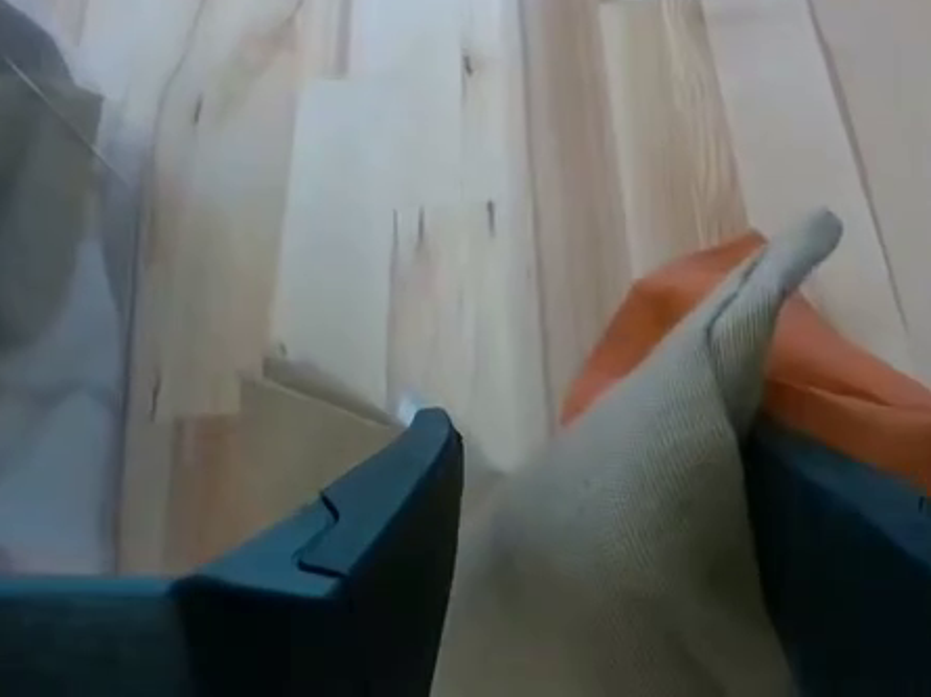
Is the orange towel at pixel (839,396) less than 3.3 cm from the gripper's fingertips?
no

